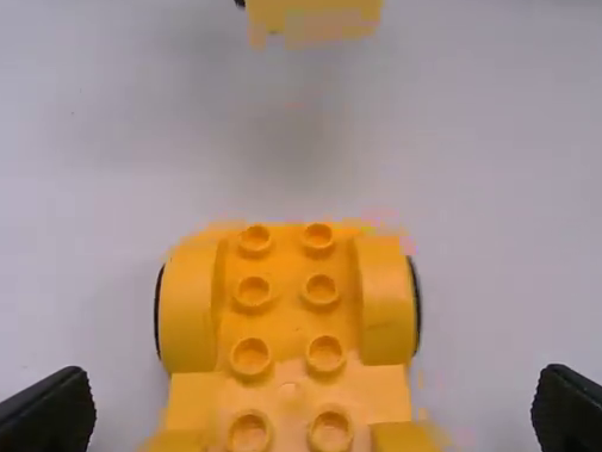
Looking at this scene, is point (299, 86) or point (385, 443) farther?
point (299, 86)

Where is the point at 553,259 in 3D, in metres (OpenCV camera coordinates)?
(0.080, 0.011, 0.144)

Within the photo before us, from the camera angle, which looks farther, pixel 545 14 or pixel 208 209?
pixel 545 14

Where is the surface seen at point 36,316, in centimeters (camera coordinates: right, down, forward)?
(-7.4, 2.5, 13.1)

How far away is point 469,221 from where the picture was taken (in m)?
0.154

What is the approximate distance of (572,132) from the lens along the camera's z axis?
0.608 feet

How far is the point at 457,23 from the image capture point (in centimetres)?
24.4

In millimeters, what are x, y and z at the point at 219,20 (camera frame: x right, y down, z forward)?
(-42, -107, 242)

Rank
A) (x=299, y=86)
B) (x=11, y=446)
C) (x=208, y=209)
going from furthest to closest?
(x=299, y=86), (x=208, y=209), (x=11, y=446)

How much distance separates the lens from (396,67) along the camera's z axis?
8.48 inches

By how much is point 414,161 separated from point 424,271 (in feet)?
0.164

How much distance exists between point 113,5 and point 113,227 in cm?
16.2

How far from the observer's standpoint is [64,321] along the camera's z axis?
5.12 inches

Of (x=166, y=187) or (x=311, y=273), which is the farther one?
(x=166, y=187)

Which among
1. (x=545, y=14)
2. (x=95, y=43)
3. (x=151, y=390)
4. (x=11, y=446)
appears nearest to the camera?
(x=11, y=446)

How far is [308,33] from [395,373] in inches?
3.21

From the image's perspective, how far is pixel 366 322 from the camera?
0.328 feet

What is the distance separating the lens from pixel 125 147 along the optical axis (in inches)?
6.98

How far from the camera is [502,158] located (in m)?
0.175

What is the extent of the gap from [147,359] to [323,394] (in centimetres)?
5.3

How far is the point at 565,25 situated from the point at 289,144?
7.06 inches

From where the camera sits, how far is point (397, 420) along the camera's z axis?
91 millimetres

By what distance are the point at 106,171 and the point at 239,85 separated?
70 millimetres
